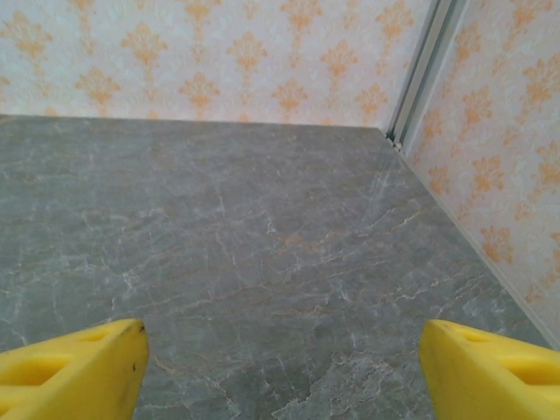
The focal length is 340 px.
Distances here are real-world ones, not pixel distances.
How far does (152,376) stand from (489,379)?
228 mm

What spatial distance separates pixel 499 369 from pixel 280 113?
53.9 centimetres

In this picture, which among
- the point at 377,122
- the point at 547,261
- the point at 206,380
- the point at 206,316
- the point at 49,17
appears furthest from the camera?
the point at 377,122

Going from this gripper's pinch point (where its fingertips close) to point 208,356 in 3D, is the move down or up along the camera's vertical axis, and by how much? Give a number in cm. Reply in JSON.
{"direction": "down", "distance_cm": 7.4}

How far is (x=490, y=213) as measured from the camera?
0.440m

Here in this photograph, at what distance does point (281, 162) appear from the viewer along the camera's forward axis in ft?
1.518

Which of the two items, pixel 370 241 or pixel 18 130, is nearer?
pixel 370 241

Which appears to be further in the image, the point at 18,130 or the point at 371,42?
the point at 371,42

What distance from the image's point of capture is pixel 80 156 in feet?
1.367

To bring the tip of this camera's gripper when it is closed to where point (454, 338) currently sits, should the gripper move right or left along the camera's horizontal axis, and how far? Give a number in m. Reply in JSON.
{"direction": "right", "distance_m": 0.039}

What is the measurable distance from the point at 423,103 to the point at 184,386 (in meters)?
0.535

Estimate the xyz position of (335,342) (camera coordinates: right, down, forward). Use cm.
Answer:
(4.1, 10.7, 27.0)

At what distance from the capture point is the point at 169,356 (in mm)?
244

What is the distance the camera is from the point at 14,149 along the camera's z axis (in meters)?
0.410

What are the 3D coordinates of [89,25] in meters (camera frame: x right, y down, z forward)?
(-0.253, -0.236, 0.441)

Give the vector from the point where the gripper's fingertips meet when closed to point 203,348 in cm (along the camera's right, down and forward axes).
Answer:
(-6.0, 7.0, 15.9)

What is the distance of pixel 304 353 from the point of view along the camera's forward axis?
259 mm

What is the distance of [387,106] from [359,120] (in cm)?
5.4

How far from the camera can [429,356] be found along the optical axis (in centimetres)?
8.9

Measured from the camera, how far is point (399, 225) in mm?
393

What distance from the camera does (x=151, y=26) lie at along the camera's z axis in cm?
45.5

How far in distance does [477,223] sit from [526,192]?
83 millimetres

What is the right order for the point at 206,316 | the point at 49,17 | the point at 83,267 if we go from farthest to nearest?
the point at 49,17, the point at 83,267, the point at 206,316

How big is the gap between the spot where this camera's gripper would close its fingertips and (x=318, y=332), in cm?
19.5

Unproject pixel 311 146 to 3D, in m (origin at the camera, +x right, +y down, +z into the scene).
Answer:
(0.041, -0.090, 0.508)

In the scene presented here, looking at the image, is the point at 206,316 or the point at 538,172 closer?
the point at 206,316

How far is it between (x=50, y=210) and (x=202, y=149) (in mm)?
193
